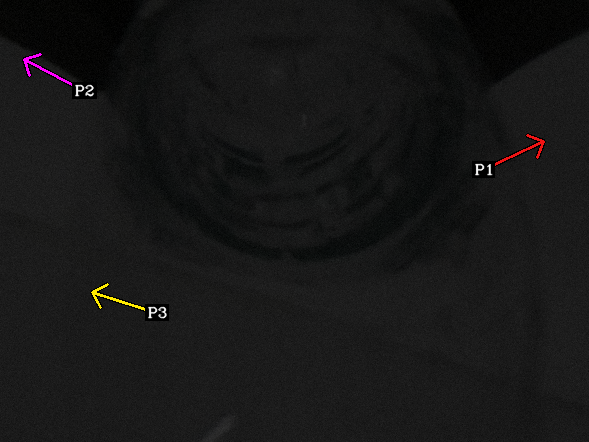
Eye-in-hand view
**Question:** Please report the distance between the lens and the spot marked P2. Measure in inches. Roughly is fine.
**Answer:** 10 inches

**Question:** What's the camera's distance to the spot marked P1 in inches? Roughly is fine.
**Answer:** 11 inches

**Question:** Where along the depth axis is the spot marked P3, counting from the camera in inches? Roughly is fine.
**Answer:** 16 inches

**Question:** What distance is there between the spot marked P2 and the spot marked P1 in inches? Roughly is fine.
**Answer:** 12 inches

